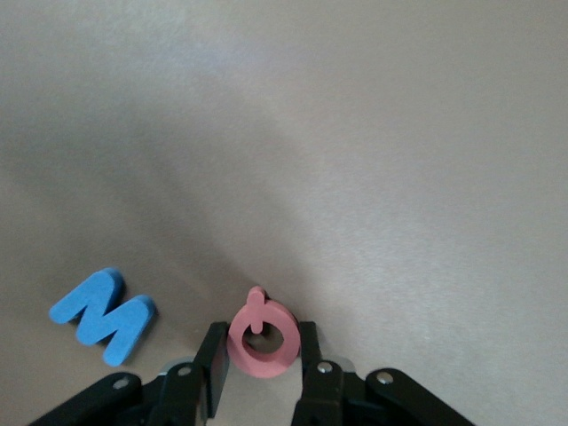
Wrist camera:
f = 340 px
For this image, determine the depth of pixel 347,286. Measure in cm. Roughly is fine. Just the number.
16
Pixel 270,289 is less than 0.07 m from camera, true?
nope
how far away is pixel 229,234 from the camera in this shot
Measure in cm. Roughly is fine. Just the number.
16
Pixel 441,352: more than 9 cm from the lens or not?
yep
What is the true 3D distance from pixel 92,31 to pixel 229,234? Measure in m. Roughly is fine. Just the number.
0.11
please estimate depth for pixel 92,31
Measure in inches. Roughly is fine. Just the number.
6
